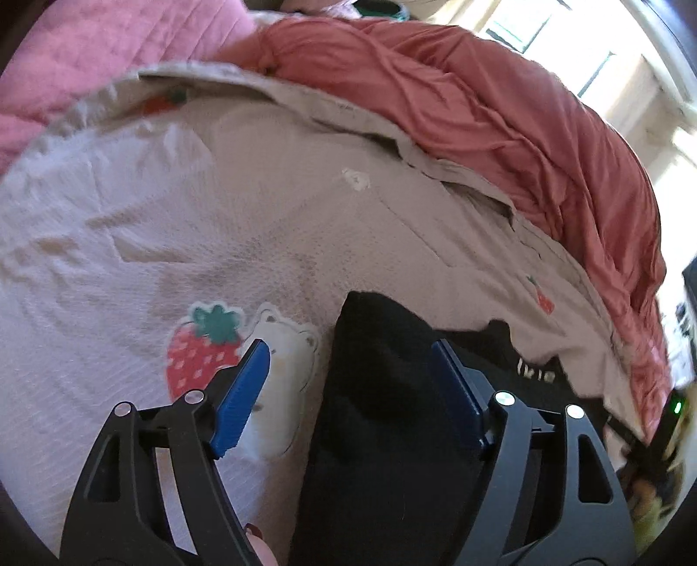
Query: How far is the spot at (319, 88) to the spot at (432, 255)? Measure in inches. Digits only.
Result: 12.8
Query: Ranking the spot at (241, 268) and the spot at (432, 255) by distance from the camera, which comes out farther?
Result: spot at (432, 255)
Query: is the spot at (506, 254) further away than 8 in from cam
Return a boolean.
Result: True
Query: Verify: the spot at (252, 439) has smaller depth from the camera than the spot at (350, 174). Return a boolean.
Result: True
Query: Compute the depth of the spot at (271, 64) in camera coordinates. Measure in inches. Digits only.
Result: 15.2
